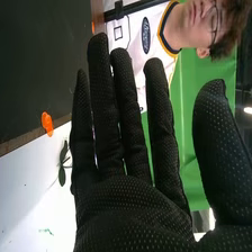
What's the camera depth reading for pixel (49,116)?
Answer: 17.5 centimeters
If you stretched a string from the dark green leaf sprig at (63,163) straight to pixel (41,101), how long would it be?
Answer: 6.3 centimeters
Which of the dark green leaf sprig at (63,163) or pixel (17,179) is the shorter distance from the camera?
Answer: pixel (17,179)
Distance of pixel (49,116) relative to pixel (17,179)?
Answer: 5.9 centimeters
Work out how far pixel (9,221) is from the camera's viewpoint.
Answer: 12.2 centimeters
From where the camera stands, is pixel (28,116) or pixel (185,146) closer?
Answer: pixel (28,116)
